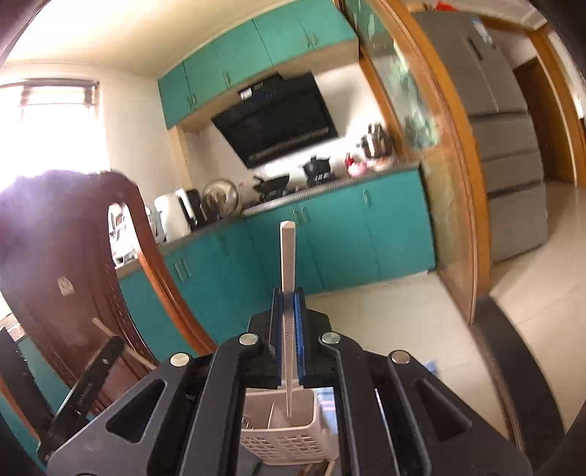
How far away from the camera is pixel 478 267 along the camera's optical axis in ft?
2.38

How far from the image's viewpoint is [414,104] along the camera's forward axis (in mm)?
948

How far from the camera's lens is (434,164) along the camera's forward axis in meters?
1.00

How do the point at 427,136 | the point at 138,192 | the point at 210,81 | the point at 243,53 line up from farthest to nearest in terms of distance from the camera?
the point at 210,81
the point at 243,53
the point at 427,136
the point at 138,192

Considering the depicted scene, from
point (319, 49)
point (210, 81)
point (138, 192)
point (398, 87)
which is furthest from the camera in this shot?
point (210, 81)

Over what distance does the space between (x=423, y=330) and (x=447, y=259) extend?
1.559 feet

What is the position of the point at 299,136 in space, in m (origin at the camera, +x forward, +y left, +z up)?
(1.776, -0.079, 0.862)

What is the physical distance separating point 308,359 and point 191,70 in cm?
231.2

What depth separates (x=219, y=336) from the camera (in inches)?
44.41

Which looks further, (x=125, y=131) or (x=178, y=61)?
(x=178, y=61)

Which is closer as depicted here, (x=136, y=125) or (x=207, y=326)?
(x=207, y=326)

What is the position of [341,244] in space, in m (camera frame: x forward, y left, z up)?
(1.526, -0.353, -0.045)

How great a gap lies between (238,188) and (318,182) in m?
0.81

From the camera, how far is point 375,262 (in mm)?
1495

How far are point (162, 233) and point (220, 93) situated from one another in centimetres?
124.8

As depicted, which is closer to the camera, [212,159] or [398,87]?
[398,87]

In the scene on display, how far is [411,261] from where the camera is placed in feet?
4.66

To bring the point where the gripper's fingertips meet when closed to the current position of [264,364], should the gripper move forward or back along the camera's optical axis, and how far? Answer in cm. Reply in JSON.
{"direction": "back", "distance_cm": 5.9}

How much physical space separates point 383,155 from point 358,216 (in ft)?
1.94

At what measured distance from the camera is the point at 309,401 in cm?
26.3

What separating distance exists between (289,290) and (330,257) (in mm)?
1495

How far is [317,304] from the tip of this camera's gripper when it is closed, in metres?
1.57

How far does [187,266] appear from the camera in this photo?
106.7 cm

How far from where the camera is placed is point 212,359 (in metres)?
0.07

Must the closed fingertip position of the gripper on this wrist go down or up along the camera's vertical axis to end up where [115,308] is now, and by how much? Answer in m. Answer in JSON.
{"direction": "down", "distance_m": 0.077}

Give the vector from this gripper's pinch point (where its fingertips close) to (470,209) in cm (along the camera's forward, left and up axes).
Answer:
(55.9, -72.1, 14.8)

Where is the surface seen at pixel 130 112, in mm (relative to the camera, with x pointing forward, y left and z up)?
(1322, 1336, 1049)
